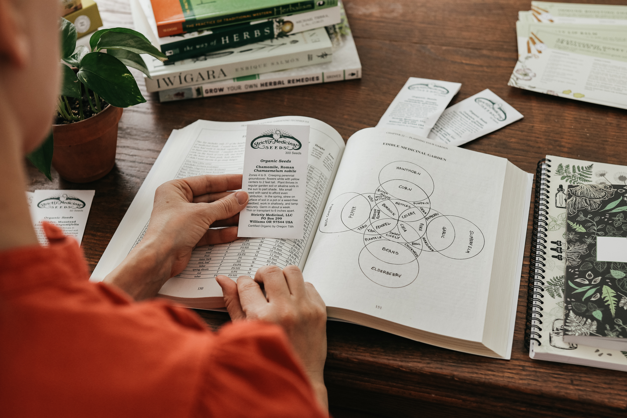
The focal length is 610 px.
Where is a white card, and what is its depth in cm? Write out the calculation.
Location: (275, 181)
Edges: (270, 237), (279, 124)
Apparent size = sqrt((279 - 270)**2 + (237 - 124)**2) = 113 px
Real size ~ 11.1 cm
Depth = focal length * real size / apparent size = 610 * 11.1 / 113 = 59.9 cm
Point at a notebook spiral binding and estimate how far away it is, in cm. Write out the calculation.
Location: (538, 254)
Edges: (528, 346), (543, 158)
Apparent size = sqrt((543 - 528)**2 + (346 - 158)**2) = 189 px
Real size ~ 17.5 cm
Depth = focal length * real size / apparent size = 610 * 17.5 / 189 = 56.5 cm
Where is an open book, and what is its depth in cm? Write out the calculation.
Location: (367, 232)
Edges: (138, 195), (521, 257)
Apparent size = sqrt((521 - 138)**2 + (257 - 195)**2) = 388 px
Real size ~ 36.2 cm
Depth = focal length * real size / apparent size = 610 * 36.2 / 388 = 56.9 cm
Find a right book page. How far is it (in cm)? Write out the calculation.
Location: (409, 233)
Edges: (400, 132), (419, 329)
Apparent size = sqrt((419 - 400)**2 + (329 - 132)**2) = 198 px
Real size ~ 18.4 cm
Depth = focal length * real size / apparent size = 610 * 18.4 / 198 = 56.7 cm
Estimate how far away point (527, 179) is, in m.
0.62
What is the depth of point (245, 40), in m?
0.74
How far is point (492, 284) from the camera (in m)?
0.54
